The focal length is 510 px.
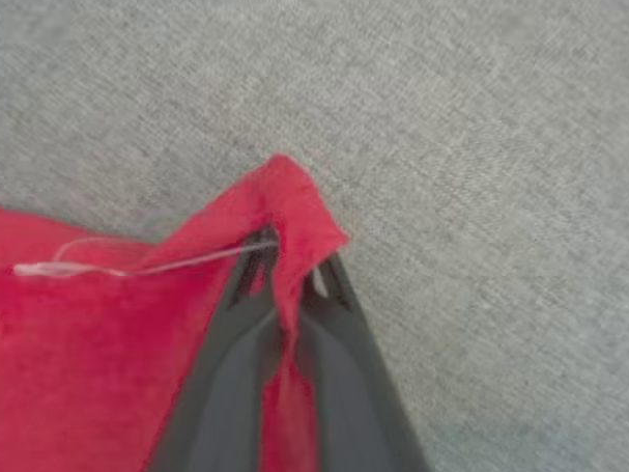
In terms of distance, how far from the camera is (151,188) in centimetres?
12.5

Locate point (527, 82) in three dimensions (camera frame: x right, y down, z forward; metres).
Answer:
(0.056, -0.040, 0.135)

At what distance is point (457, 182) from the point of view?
13.3cm

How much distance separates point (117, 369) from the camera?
121 millimetres

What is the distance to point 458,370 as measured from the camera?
13.4cm

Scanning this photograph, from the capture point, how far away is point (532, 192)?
135 millimetres

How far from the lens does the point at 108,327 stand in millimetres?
121

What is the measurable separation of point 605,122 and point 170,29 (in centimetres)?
11.7

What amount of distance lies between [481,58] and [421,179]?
3.6 cm

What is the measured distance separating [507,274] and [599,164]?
0.126 ft

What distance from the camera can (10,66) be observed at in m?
0.121

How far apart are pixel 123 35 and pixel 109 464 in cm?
10.5

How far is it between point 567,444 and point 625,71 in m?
0.098

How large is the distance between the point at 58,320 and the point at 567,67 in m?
0.145

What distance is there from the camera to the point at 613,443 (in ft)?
0.456

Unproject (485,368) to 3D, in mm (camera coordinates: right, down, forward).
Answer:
(42, 33, 135)

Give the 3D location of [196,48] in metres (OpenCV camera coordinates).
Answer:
(-0.030, -0.048, 0.125)

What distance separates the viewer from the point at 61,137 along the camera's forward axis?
122 mm
